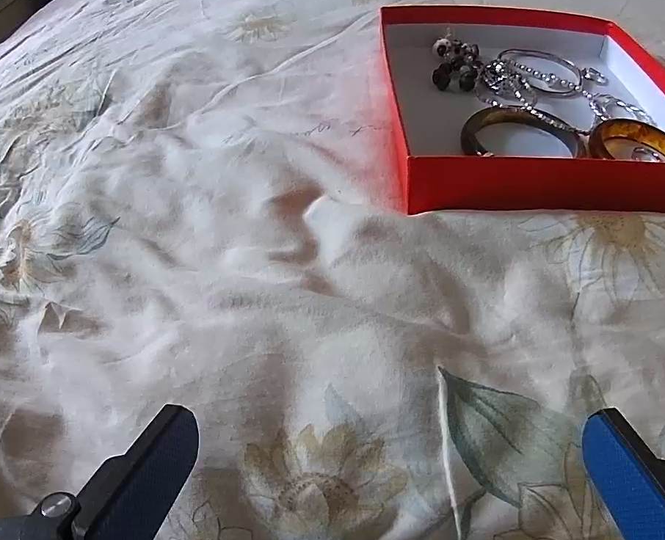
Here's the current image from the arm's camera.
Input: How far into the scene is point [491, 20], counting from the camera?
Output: I'd estimate 31.0 cm.
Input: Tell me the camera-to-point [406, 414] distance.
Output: Looks like 14.8 cm.
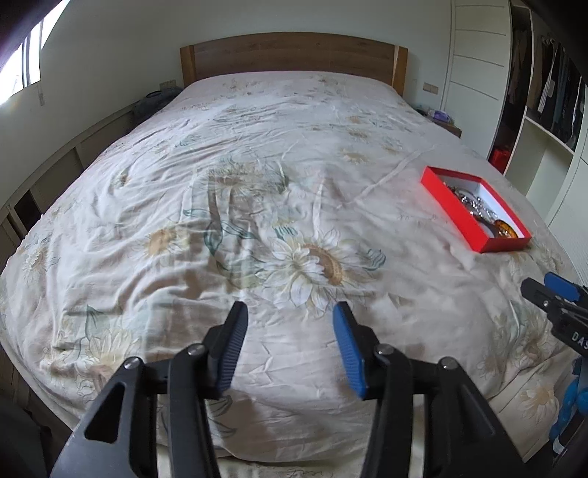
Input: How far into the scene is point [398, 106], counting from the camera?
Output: I'd estimate 103.4 cm.
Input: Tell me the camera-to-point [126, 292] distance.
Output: Looks like 20.2 cm.
